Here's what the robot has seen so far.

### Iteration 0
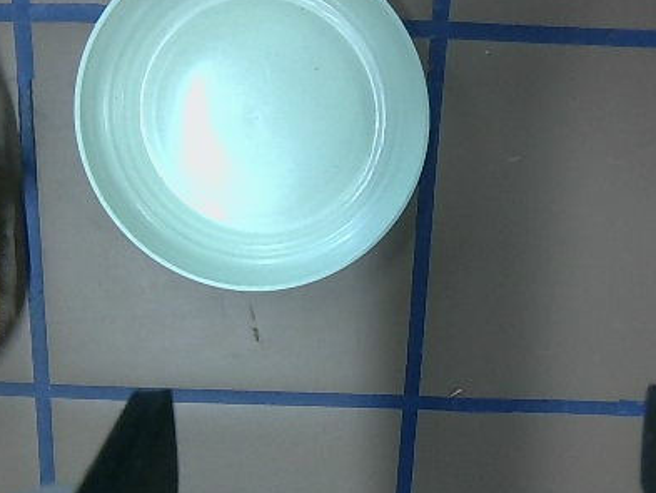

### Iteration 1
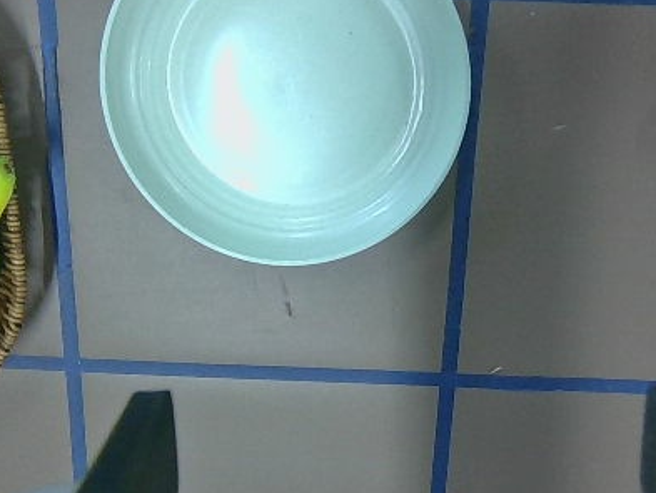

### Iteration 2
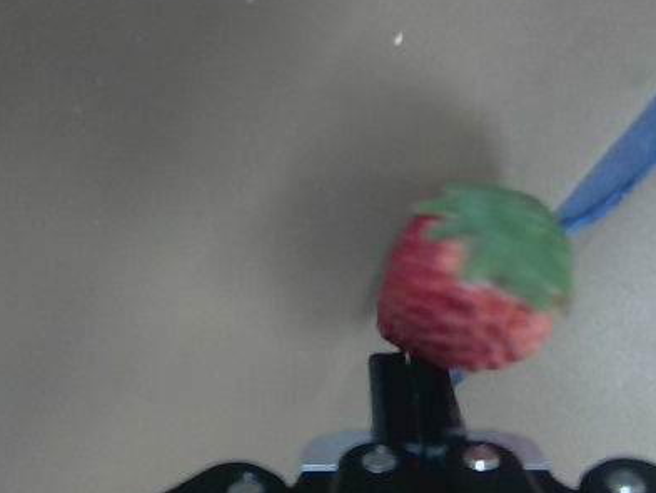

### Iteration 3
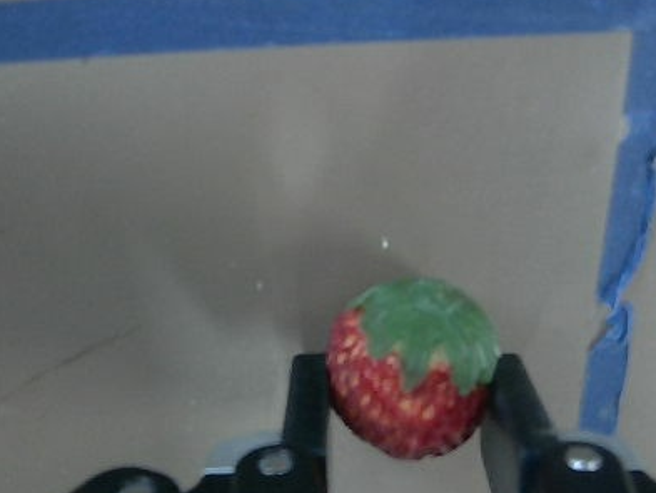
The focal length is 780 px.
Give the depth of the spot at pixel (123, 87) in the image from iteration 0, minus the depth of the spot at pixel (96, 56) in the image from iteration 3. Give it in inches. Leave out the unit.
12.4
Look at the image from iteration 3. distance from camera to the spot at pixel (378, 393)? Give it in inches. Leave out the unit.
5.4
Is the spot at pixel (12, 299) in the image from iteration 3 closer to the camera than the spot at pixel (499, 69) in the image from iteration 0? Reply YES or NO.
YES.
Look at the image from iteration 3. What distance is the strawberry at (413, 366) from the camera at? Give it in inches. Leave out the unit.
5.4
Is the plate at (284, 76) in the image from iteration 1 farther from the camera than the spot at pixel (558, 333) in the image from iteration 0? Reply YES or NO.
NO.
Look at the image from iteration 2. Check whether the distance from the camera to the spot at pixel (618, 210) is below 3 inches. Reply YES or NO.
NO.
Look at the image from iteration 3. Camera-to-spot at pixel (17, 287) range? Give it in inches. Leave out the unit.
5.7
